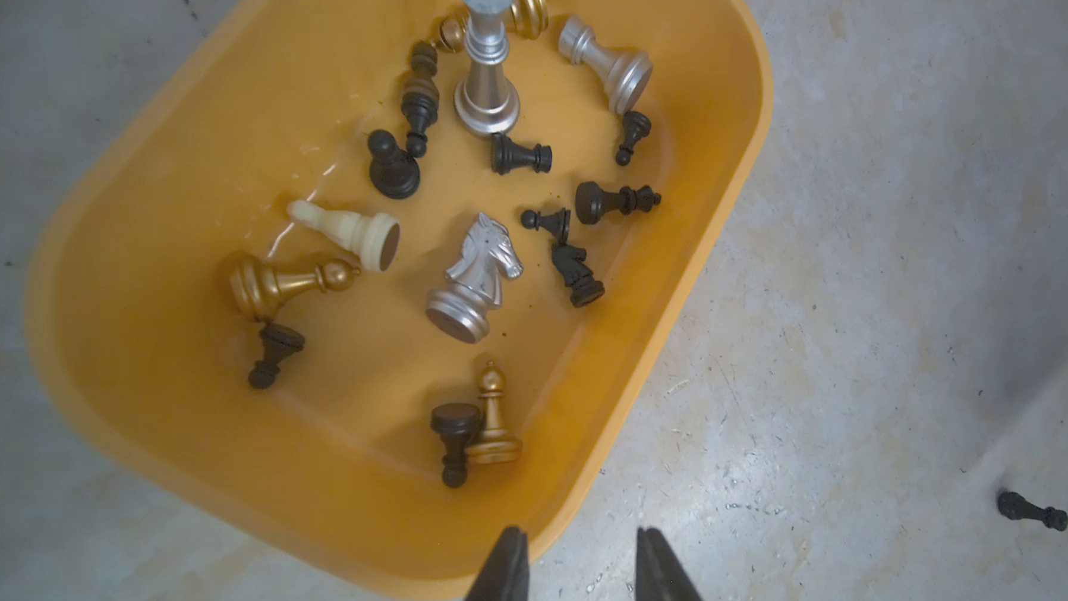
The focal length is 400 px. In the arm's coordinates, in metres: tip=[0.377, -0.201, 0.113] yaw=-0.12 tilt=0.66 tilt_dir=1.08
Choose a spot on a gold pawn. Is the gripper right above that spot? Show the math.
Gold pawn: at (495, 447)
Where the gripper would land: (519, 462)
Gap right in the picture ~ -0.010 m
Gap up in the picture ~ 0.007 m
Picture right, in the arm's axes = (cos(yaw), sin(yaw)) = (cos(-0.12), sin(-0.12)) = (0.993, -0.120)
Picture up, in the arm's axes = (-sin(yaw), cos(yaw)) = (0.120, 0.993)
Move = gap right * picture right + gap up * picture up = -0.010 * (0.993, -0.120) + 0.007 * (0.120, 0.993) = (-0.009, 0.008) m
New position = tip + move = (0.377, -0.201) + (-0.009, 0.008) = (0.368, -0.193) m
Length of the move = sqrt((-0.009)**2 + 0.008**2) = 0.012 m
Lined up (within 0.02 m)? 0.012 < 0.02, so yes
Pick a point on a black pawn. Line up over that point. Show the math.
Black pawn: at (281, 340)
Where the gripper would land: (519, 462)
Gap right in the picture ~ -0.094 m
Gap up in the picture ~ 0.048 m
Picture right, in the arm's axes = (cos(yaw), sin(yaw)) = (cos(-0.12), sin(-0.12)) = (0.993, -0.120)
Picture up, in the arm's axes = (-sin(yaw), cos(yaw)) = (0.120, 0.993)
Move = gap right * picture right + gap up * picture up = -0.094 * (0.993, -0.120) + 0.048 * (0.120, 0.993) = (-0.088, 0.059) m
New position = tip + move = (0.377, -0.201) + (-0.088, 0.059) = (0.289, -0.142) m
Length of the move = sqrt((-0.088)**2 + 0.059**2) = 0.106 m
Lined up before moving (within 0.02 m)? 0.106 >= 0.02, so no
